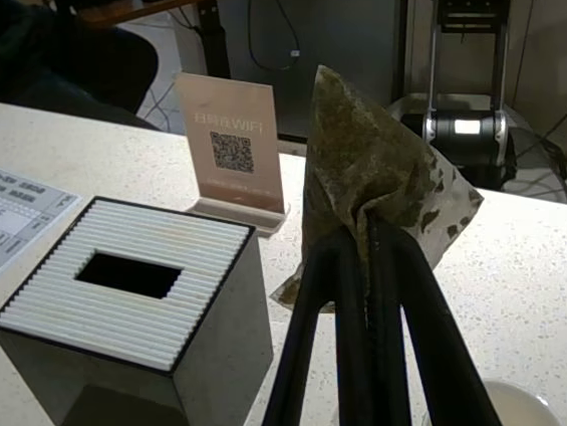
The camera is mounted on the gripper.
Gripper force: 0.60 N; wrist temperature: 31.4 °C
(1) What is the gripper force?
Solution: 0.60 N
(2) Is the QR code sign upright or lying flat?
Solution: Upright
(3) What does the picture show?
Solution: A black gripper holds a brownish, partly see-through bag above a speckled white counter with a ridged-top box, a QR code sign and a paper on it.
(4) What distance is the brownish pyramid tea bag at (372, 156) from the camera at?
Solution: It's roughly 0.123 metres from the lens.
(5) What is the distance between point (146, 390) and the brownish pyramid tea bag at (372, 156), measured point to point?
Solution: That's roughly 0.319 metres.
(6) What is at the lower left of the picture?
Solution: A box with a white ridged top and a rectangular opening
